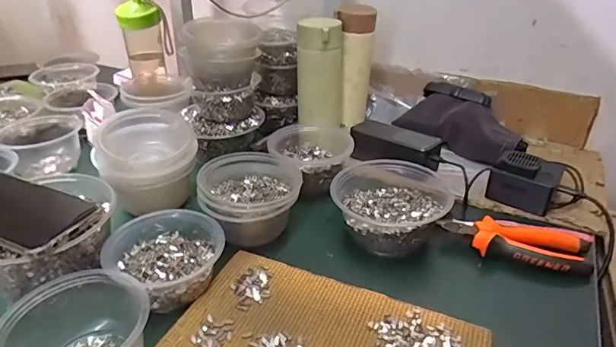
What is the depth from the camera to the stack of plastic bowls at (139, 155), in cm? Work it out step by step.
Edge pixels: (139, 108), (139, 215)
Real size across the line of sight ≈ 13.9 cm
Size in pixels = 215 − 108 = 107 px
Focal length ≈ 450 px
Depth = focal length × real size ÷ size in pixels = 450 × 13.9 ÷ 107 = 58.5 cm
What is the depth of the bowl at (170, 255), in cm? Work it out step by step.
Edge pixels: (100, 253), (222, 253)
Real size across the line of sight ≈ 12.5 cm
Size in pixels = 222 − 100 = 122 px
Depth = focal length × real size ÷ size in pixels = 450 × 12.5 ÷ 122 = 46.1 cm
